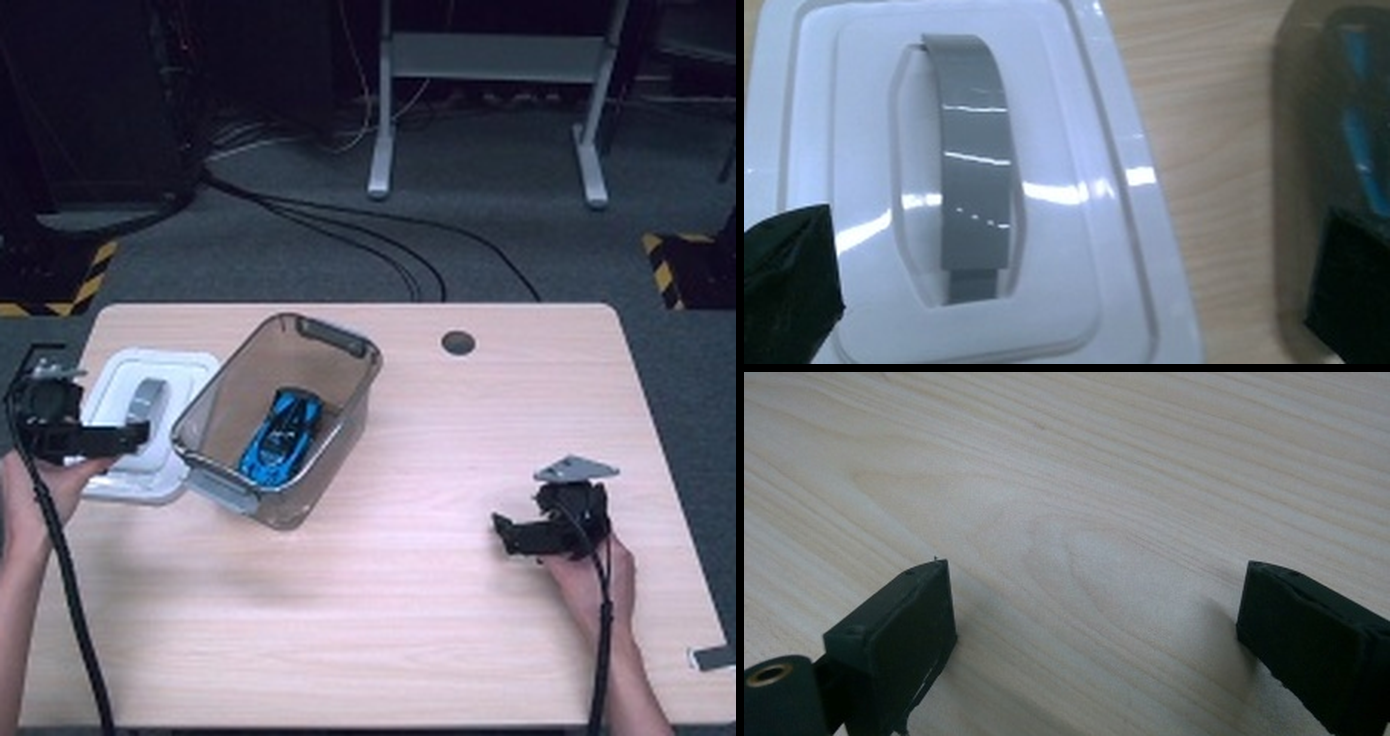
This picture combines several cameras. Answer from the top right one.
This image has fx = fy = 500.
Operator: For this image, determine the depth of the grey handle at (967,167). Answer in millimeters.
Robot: ~171 mm.
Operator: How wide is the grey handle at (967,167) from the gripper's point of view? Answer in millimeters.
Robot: ~24 mm.
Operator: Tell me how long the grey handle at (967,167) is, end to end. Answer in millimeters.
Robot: ~103 mm.
